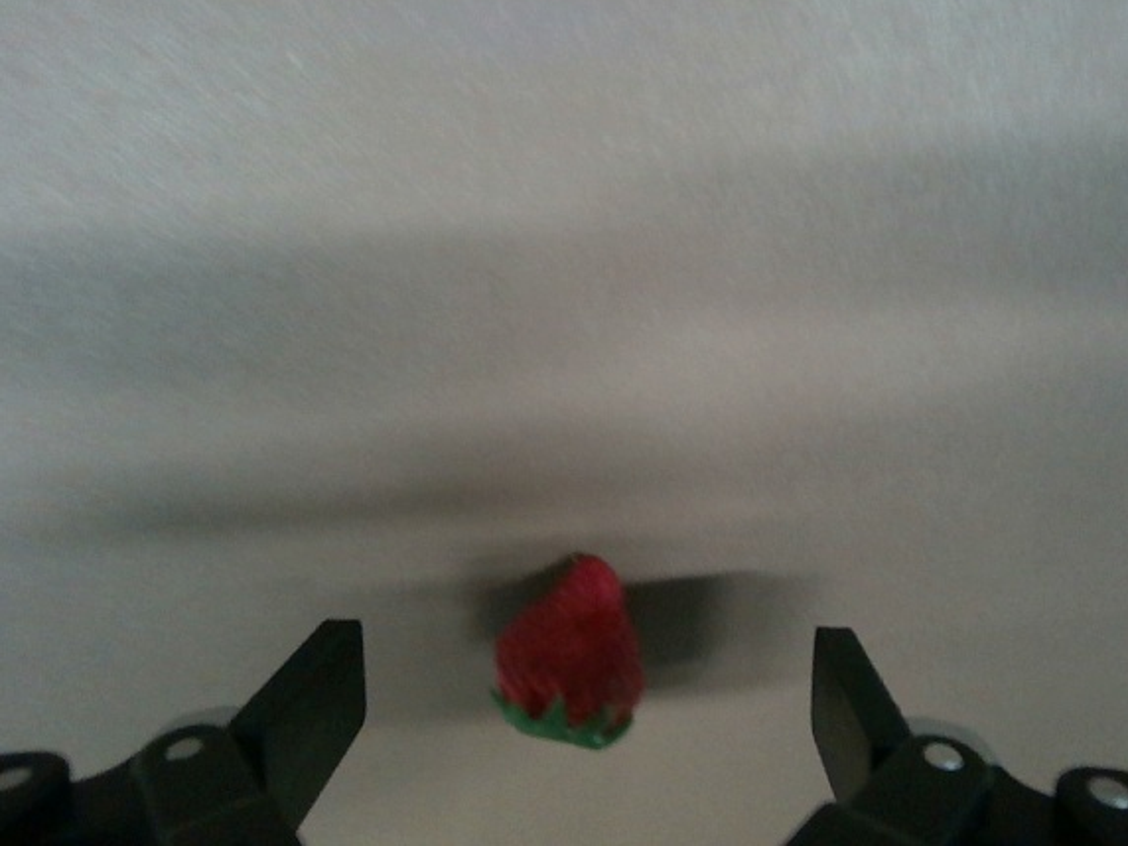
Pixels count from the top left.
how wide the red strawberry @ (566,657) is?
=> 0.029 m
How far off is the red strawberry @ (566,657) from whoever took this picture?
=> 0.152 m
